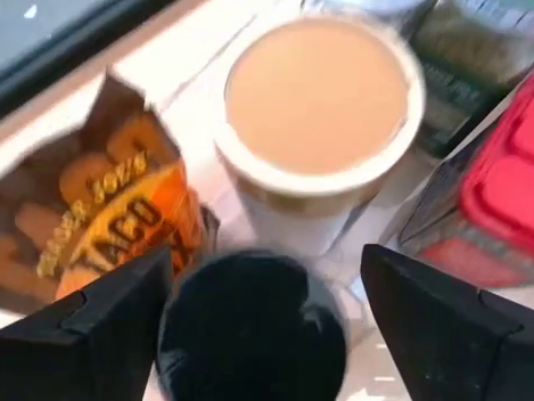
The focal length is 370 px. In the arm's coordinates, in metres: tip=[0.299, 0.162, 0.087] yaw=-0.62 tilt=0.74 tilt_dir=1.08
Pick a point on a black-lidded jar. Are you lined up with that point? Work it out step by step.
Black-lidded jar: pixel (251, 326)
Where the gripper would land, going straight down: (270, 263)
Offset right in the image ≈ -0.003 m
Offset up in the image ≈ -0.020 m
Image right, in the arm's axes = (cos(yaw), sin(yaw)) = (cos(-0.62), sin(-0.62)) = (0.814, -0.581)
Image up, in the arm's axes = (-sin(yaw), cos(yaw)) = (0.581, 0.814)
Move = offset right * image right + offset up * image up = -0.003 * (0.814, -0.581) + (-0.020) * (0.581, 0.814) = (-0.014, -0.015) m
Goal = tip + move = (0.299, 0.162) + (-0.014, -0.015) = (0.285, 0.147) m
Length of the move = sqrt((-0.014)^2 + (-0.015)^2) = 0.021 m
Lined up (within 0.02 m)? 0.021 >= 0.02, so no
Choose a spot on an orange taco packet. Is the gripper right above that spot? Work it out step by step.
Orange taco packet: pixel (87, 223)
Where the gripper would land, going straight down: (270, 263)
Offset right in the image ≈ -0.059 m
Offset up in the image ≈ 0.013 m
Image right, in the arm's axes = (cos(yaw), sin(yaw)) = (cos(-0.62), sin(-0.62)) = (0.814, -0.581)
Image up, in the arm's axes = (-sin(yaw), cos(yaw)) = (0.581, 0.814)
Move = offset right * image right + offset up * image up = -0.059 * (0.814, -0.581) + 0.013 * (0.581, 0.814) = (-0.040, 0.045) m
Goal = tip + move = (0.299, 0.162) + (-0.040, 0.045) = (0.259, 0.207) m
Length of the move = sqrt((-0.040)^2 + 0.045^2) = 0.060 m
Lined up (within 0.02 m)? 0.060 >= 0.02, so no
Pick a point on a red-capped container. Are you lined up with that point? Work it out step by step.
Red-capped container: pixel (524, 185)
Where the gripper would land, going straight down: (270, 263)
Offset right in the image ≈ 0.081 m
Offset up in the image ≈ 0.024 m
Image right, in the arm's axes = (cos(yaw), sin(yaw)) = (cos(-0.62), sin(-0.62)) = (0.814, -0.581)
Image up, in the arm's axes = (-sin(yaw), cos(yaw)) = (0.581, 0.814)
Move = offset right * image right + offset up * image up = 0.081 * (0.814, -0.581) + 0.024 * (0.581, 0.814) = (0.080, -0.028) m
Goal = tip + move = (0.299, 0.162) + (0.080, -0.028) = (0.379, 0.134) m
Length of the move = sqrt(0.080^2 + (-0.028)^2) = 0.085 m
Lined up (within 0.02 m)? 0.085 >= 0.02, so no
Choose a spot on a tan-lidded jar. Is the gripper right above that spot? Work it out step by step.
Tan-lidded jar: pixel (319, 105)
Where the gripper would land, going straight down: (270, 263)
Offset right in the image ≈ 0.016 m
Offset up in the image ≈ 0.038 m
Image right, in the arm's axes = (cos(yaw), sin(yaw)) = (cos(-0.62), sin(-0.62)) = (0.814, -0.581)
Image up, in the arm's axes = (-sin(yaw), cos(yaw)) = (0.581, 0.814)
Move = offset right * image right + offset up * image up = 0.016 * (0.814, -0.581) + 0.038 * (0.581, 0.814) = (0.035, 0.022) m
Goal = tip + move = (0.299, 0.162) + (0.035, 0.022) = (0.334, 0.184) m
Length of the move = sqrt(0.035^2 + 0.022^2) = 0.041 m
Lined up (within 0.02 m)? 0.041 >= 0.02, so no
